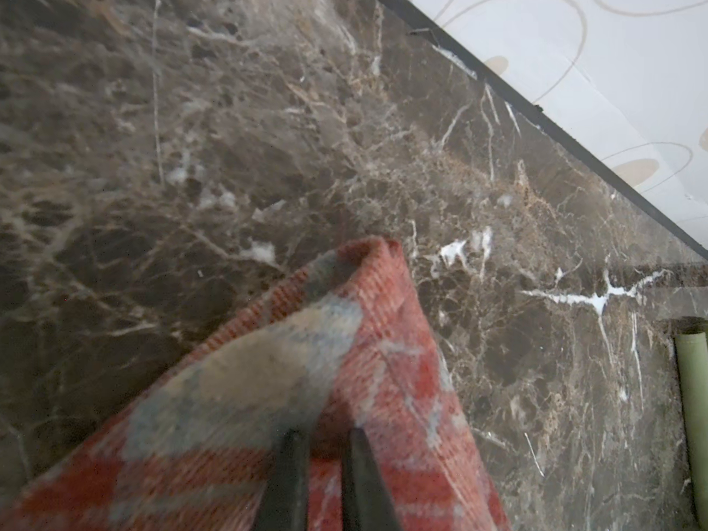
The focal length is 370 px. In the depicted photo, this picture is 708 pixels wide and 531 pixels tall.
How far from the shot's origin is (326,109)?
135 mm

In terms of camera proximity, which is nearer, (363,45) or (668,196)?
(363,45)

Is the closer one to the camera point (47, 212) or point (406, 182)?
point (47, 212)

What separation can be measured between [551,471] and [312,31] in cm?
23.7

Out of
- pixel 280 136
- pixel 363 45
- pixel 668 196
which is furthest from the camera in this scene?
pixel 668 196

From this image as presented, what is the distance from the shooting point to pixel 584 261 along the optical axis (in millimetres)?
266

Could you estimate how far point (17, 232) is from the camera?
0.077 m

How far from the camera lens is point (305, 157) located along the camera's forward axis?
5.01 inches

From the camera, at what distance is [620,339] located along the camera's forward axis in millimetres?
293

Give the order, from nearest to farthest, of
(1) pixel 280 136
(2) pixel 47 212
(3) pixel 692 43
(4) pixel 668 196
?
(2) pixel 47 212, (1) pixel 280 136, (3) pixel 692 43, (4) pixel 668 196

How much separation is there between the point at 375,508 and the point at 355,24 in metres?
0.155

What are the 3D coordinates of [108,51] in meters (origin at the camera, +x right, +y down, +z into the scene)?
(-0.066, -0.054, 0.090)

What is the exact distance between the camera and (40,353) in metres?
0.079

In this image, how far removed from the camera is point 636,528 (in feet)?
0.918

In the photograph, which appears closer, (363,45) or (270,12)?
(270,12)

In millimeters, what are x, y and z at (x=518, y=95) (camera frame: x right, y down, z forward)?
(117, -115, 267)

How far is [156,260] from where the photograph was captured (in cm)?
9.5

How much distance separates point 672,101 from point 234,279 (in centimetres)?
34.5

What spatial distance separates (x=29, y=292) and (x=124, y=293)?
0.063 ft

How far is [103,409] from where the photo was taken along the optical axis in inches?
3.38

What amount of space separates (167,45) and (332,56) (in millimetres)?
62

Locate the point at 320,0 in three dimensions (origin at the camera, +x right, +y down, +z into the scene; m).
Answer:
(-0.013, -0.096, 0.136)
